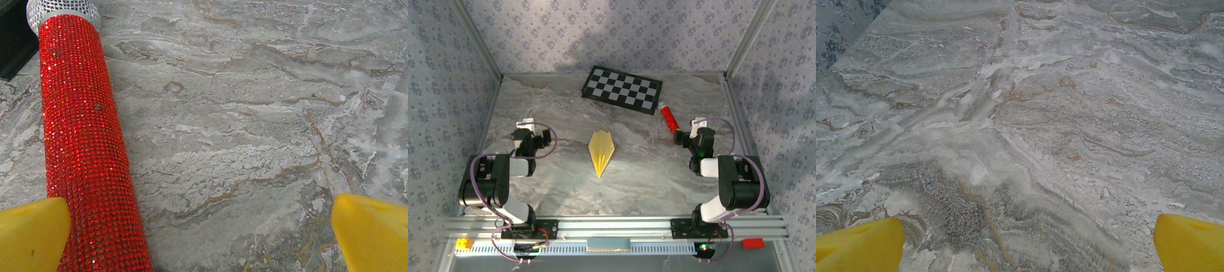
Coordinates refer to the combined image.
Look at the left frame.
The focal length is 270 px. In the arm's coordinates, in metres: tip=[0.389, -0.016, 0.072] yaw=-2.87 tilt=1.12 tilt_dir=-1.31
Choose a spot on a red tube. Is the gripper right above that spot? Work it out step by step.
Red tube: at (88, 134)
Spot straight below the gripper: (199, 244)
Offset right in the image: about -0.055 m
Offset up in the image: about 0.043 m
Image right, in the arm's axes = (cos(yaw), sin(yaw)) = (cos(-2.87), sin(-2.87)) = (-0.963, -0.268)
Image up, in the arm's axes = (-sin(yaw), cos(yaw)) = (0.268, -0.963)
Move = offset right * image right + offset up * image up = -0.055 * (-0.963, -0.268) + 0.043 * (0.268, -0.963) = (0.064, -0.027) m
New position = tip + move = (0.389, -0.016) + (0.064, -0.027) = (0.453, -0.043) m
Distance to move = sqrt(0.064^2 + (-0.027)^2) = 0.069 m
Lined up (within 0.02 m)? 0.069 >= 0.02, so no
